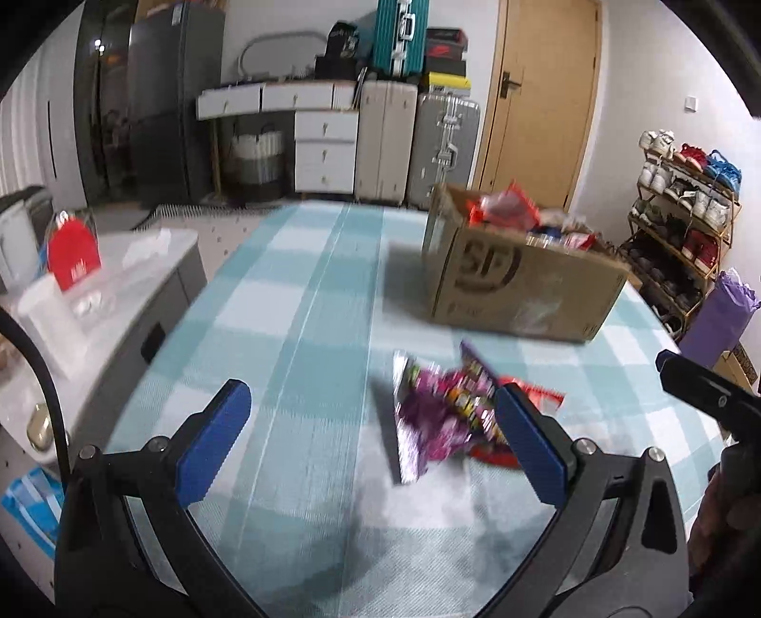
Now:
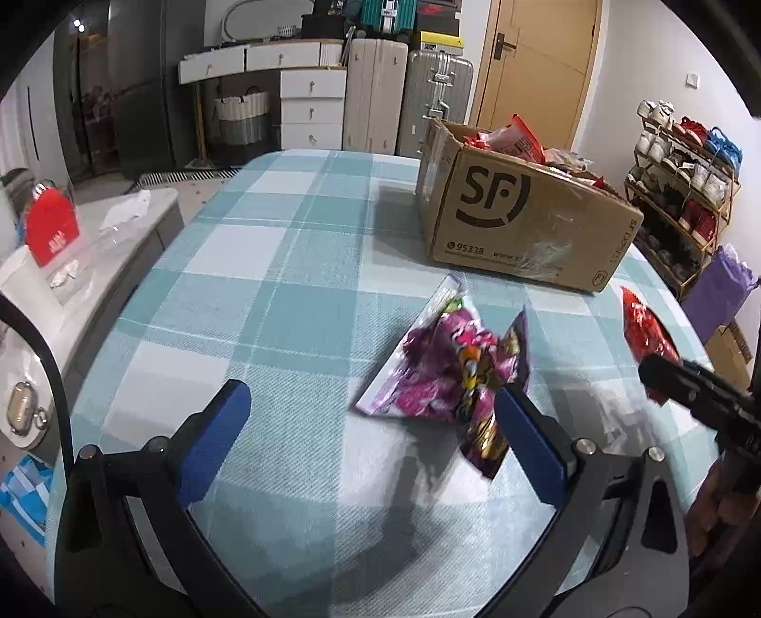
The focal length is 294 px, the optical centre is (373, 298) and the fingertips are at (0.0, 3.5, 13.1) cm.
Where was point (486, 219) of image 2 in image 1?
[482, 286]
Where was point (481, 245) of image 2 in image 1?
[478, 307]
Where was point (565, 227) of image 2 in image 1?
[554, 288]
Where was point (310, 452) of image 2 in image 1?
[326, 483]
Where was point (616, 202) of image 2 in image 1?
[603, 261]
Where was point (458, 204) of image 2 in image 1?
[457, 274]
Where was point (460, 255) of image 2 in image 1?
[459, 317]
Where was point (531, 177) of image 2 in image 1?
[522, 248]
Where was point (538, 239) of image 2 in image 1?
[530, 300]
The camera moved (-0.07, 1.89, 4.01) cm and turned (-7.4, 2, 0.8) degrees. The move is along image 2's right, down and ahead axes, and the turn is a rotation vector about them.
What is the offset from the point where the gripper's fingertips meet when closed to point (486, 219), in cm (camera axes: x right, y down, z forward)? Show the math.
Match in image 1: (482, 286)
Lens distortion: too large to triangulate
Estimated depth ≈ 23.7 cm
Right of the camera ≈ 10.0 cm
Down from the camera ≈ -6.9 cm
From the fingertips = (right, down, depth) - fingertips = (10.0, -6.9, 23.7) - (0.0, 3.5, 13.1) = (10.0, -10.4, 10.6) cm
If I closed now, would that point be between the fingertips? no
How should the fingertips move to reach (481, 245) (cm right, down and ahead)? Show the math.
Match in image 1: (478, 307)
Lens distortion: too large to triangulate
Estimated depth ≈ 25.5 cm
Right of the camera ≈ 10.0 cm
Down from the camera ≈ -4.9 cm
From the fingertips = (right, down, depth) - fingertips = (10.0, -4.9, 25.5) - (0.0, 3.5, 13.1) = (10.0, -8.4, 12.4) cm
If I closed now, would that point be between the fingertips? no
